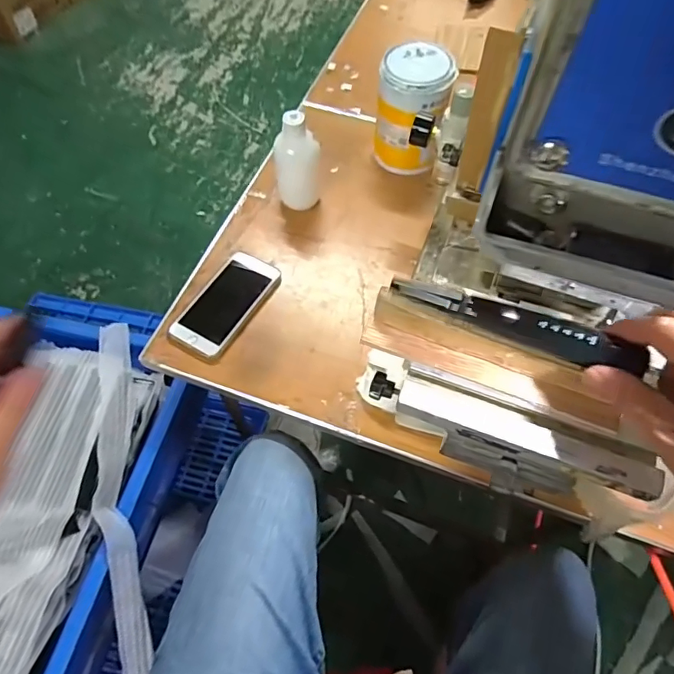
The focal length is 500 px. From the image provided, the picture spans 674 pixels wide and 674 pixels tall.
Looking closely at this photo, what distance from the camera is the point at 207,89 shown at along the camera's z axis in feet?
6.64

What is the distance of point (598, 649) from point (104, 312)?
1.22 meters

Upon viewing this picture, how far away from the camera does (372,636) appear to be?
121.8cm

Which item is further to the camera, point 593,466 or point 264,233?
point 264,233

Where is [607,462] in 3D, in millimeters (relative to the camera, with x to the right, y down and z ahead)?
(189, 87, 348)

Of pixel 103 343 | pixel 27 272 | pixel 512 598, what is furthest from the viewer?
pixel 27 272

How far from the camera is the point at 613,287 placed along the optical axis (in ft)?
0.57

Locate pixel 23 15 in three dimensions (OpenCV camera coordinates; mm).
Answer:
(-1396, -1430, 2224)

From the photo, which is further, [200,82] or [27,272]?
[200,82]

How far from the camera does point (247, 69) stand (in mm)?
2081

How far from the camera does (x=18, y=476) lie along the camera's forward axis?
2.028 feet

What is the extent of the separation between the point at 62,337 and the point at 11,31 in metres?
2.21

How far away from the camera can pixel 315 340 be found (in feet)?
2.13

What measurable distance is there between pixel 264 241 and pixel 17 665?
578 millimetres

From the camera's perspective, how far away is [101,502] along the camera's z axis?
24.16 inches

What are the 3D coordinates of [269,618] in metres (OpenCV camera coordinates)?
(-0.071, 0.294, 0.521)

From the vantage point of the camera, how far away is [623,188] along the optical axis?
0.14 m

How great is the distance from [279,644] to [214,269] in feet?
1.50

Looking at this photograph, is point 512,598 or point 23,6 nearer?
point 512,598

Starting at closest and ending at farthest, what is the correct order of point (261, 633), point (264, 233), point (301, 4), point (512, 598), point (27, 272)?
point (261, 633), point (512, 598), point (264, 233), point (27, 272), point (301, 4)

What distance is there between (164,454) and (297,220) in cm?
41.0

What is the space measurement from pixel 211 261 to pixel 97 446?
0.28 m

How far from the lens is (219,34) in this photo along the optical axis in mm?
2193
